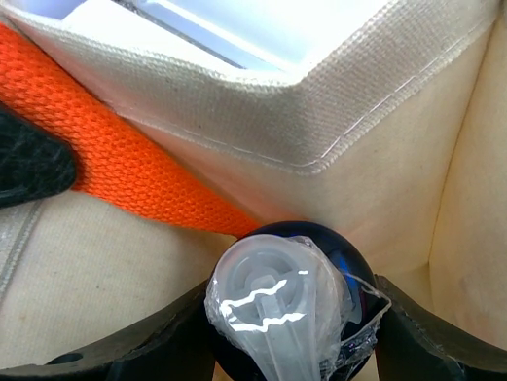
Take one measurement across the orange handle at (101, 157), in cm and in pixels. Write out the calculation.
Actual size ≈ 2.4 cm
Edges: (76, 190), (128, 123)
Size in pixels = √((128 − 76)² + (190 − 123)²) = 85 px
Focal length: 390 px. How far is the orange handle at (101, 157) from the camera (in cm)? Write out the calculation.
Distance = focal length × actual size / size in pixels = 390 × 2.4 / 85 = 11.0 cm
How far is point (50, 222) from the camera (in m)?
0.106
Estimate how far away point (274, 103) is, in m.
0.078
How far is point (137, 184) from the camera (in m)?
0.114
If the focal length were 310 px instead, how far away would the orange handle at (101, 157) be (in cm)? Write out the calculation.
Distance = focal length × actual size / size in pixels = 310 × 2.4 / 85 = 8.8 cm
